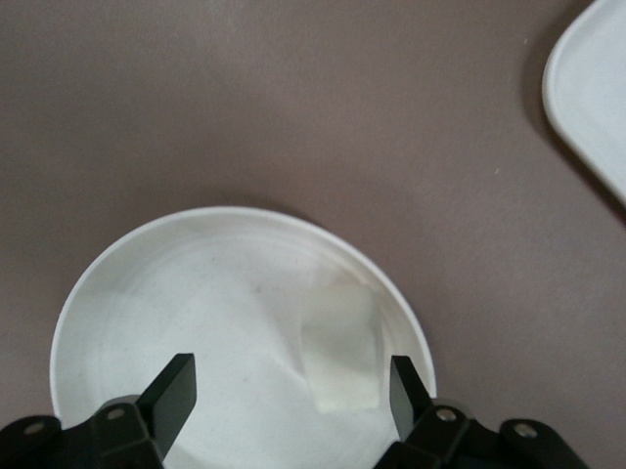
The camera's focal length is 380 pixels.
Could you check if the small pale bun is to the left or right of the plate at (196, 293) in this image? right
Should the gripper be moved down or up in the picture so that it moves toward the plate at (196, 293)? up
